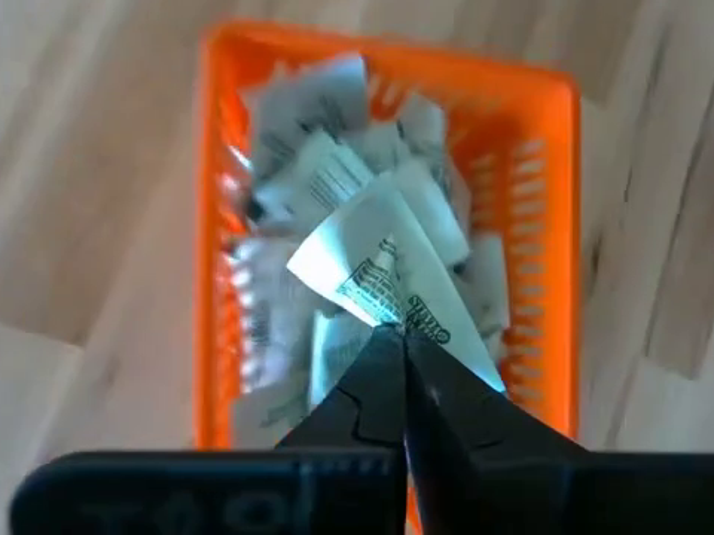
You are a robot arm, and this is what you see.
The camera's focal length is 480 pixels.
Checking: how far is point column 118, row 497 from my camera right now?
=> 36mm
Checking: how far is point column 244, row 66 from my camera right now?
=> 130mm
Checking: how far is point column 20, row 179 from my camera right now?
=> 161mm
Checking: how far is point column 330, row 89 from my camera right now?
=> 138mm
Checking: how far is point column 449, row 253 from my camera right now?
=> 145mm
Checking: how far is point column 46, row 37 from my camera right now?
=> 164mm
